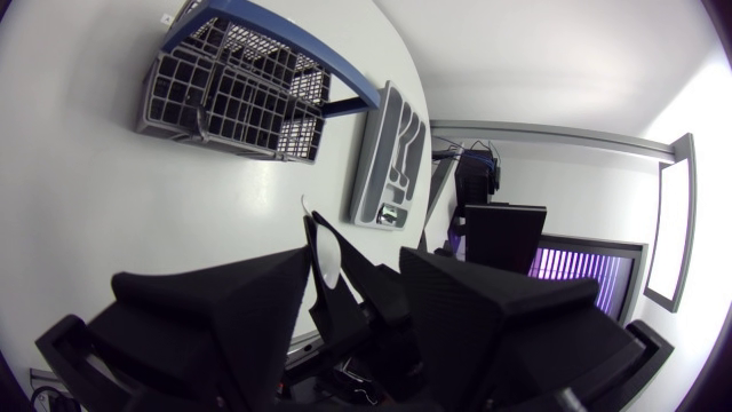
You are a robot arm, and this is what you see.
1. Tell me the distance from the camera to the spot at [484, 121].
0.914 m
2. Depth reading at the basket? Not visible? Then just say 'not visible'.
0.291 m
